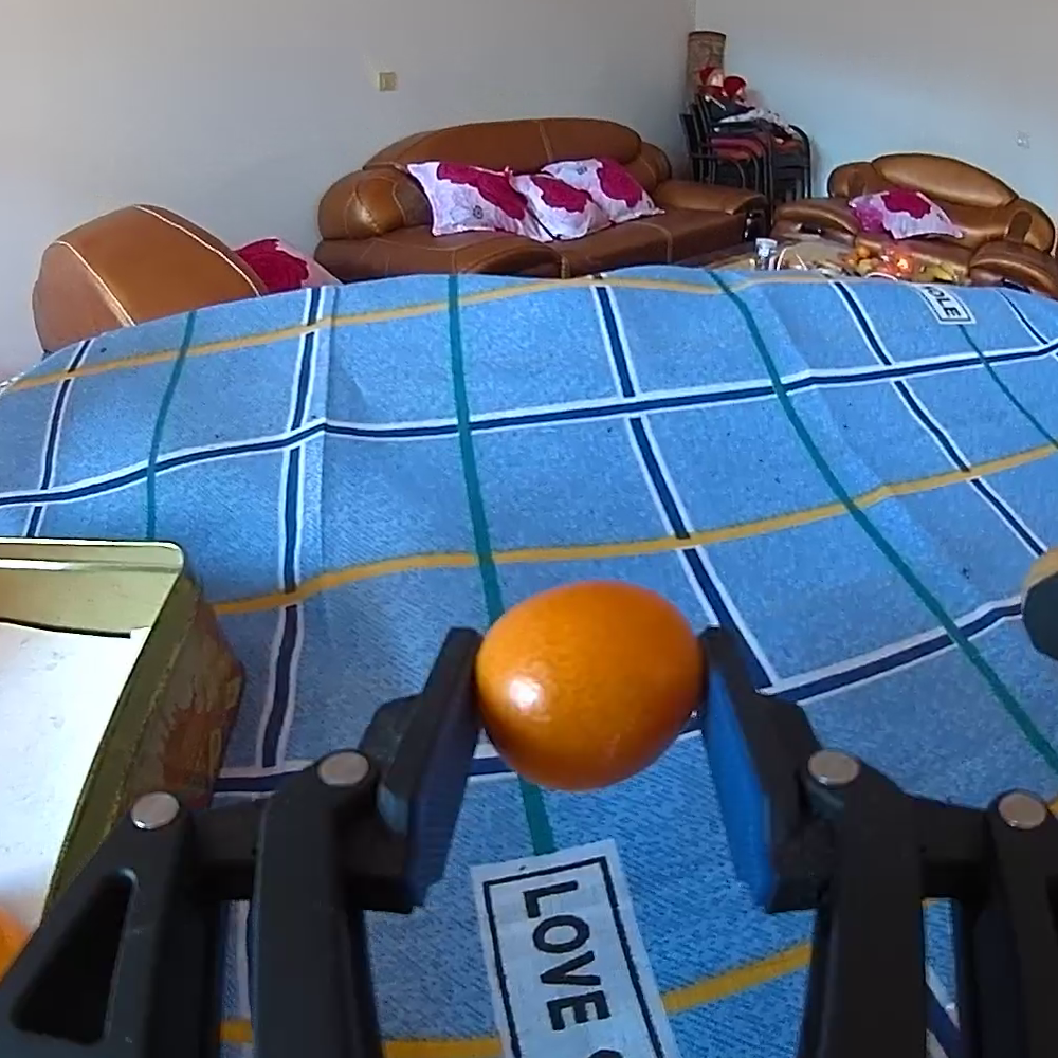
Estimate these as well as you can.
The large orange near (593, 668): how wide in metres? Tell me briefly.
The width of the large orange near (593, 668) is 0.037 m.
